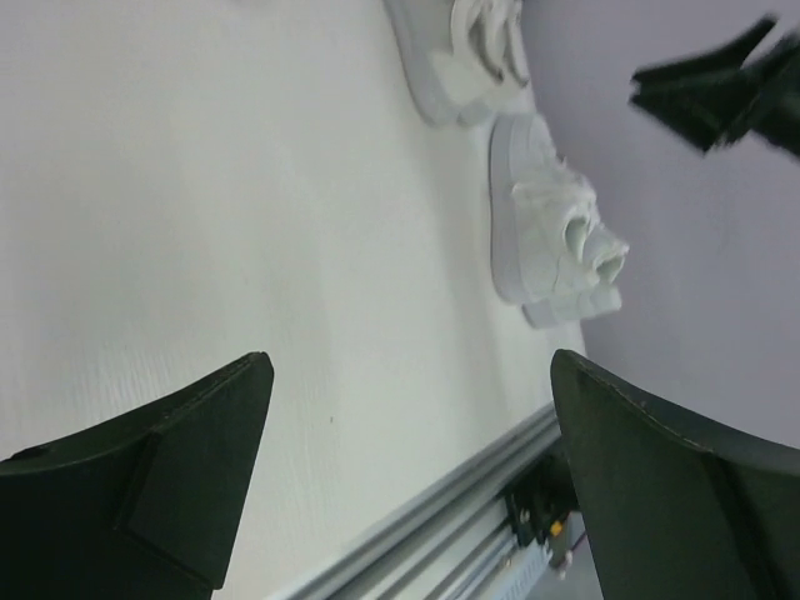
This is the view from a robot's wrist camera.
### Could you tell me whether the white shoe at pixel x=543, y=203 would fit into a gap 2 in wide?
no

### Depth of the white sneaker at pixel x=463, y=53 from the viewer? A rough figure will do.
48 cm

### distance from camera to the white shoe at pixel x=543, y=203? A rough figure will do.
57 cm

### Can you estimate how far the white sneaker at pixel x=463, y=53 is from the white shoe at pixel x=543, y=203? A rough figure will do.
19 cm

